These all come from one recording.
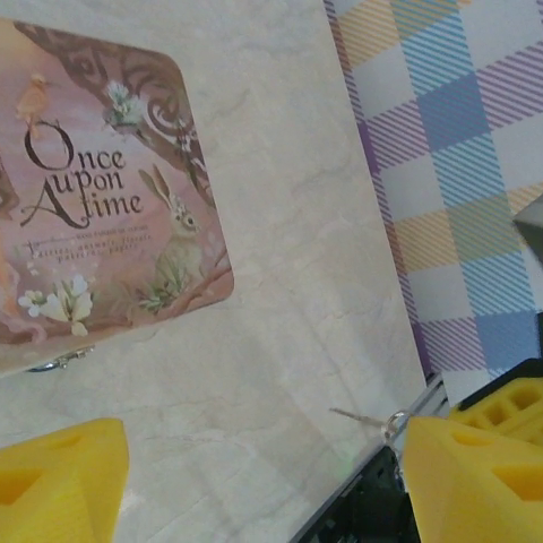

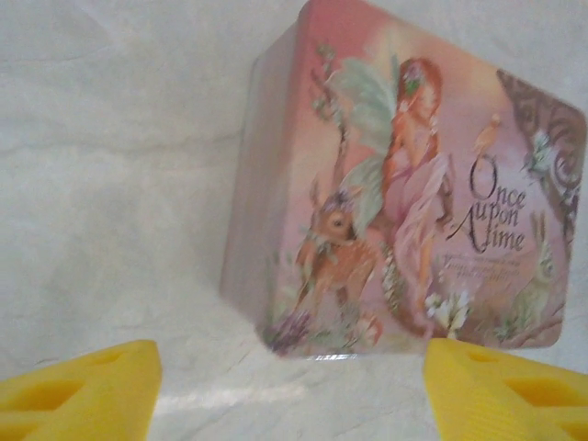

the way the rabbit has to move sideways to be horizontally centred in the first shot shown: right.
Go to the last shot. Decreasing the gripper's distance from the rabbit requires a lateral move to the right.
